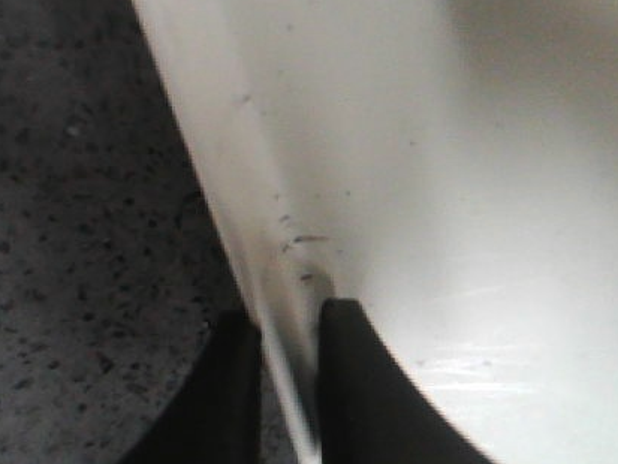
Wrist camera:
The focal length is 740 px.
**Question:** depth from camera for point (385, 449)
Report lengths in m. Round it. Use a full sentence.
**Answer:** From where the picture was taken, point (385, 449) is about 0.08 m away.

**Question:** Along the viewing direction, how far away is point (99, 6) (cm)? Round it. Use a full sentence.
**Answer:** Relative to the camera, point (99, 6) sits at a depth of 12 cm.

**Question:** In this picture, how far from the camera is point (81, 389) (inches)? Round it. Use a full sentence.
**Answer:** The z-distance from the camera to point (81, 389) is 6 in.

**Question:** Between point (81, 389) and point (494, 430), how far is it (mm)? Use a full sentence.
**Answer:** Measured in 3D, the distance from point (494, 430) to point (81, 389) is 79 mm.

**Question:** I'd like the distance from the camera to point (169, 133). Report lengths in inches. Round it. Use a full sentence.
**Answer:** The distance between the lens and point (169, 133) is 5 in.

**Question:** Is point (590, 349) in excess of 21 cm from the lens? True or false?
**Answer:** false

